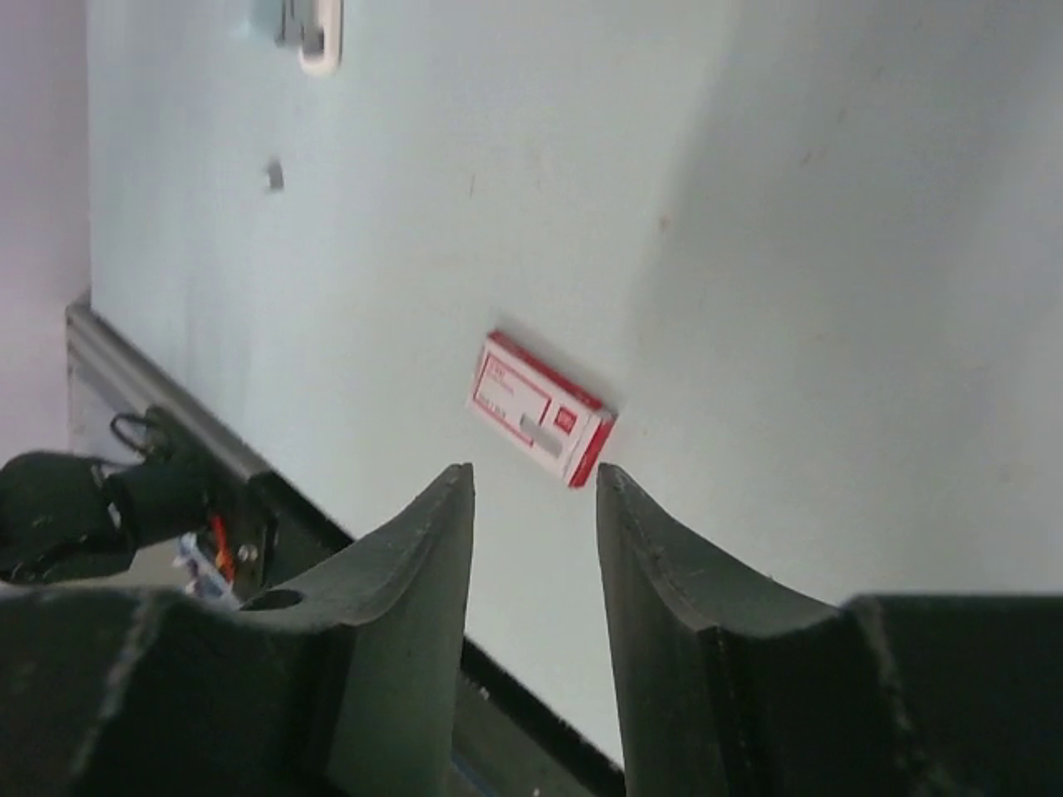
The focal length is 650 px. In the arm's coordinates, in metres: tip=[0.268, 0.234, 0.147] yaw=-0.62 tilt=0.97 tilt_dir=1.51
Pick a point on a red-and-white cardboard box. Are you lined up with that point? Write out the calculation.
Red-and-white cardboard box: pixel (555, 422)
Going straight down, the gripper lands at: (738, 415)
Gap right in the image: about -0.077 m
Gap up in the image: about -0.007 m
Image right, in the arm's axes = (cos(yaw), sin(yaw)) = (cos(-0.62), sin(-0.62)) = (0.814, -0.581)
Image up, in the arm's axes = (-sin(yaw), cos(yaw)) = (0.581, 0.814)
Move = gap right * image right + gap up * image up = -0.077 * (0.814, -0.581) + (-0.007) * (0.581, 0.814) = (-0.067, 0.039) m
Goal = tip + move = (0.268, 0.234) + (-0.067, 0.039) = (0.201, 0.273) m
Distance to move = sqrt((-0.067)^2 + 0.039^2) = 0.078 m
Lined up (within 0.02 m)? 0.078 >= 0.02, so no
